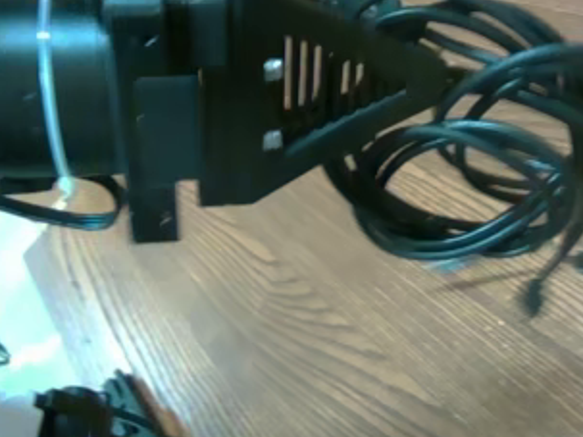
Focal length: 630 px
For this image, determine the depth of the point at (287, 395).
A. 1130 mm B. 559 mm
B.
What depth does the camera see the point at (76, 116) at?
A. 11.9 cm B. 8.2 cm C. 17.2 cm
C.
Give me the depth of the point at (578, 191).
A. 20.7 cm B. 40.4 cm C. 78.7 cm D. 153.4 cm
A.
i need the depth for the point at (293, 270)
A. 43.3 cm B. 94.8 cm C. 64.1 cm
C.
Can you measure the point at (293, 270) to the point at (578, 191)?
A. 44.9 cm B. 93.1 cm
A.
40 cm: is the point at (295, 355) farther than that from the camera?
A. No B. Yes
B.
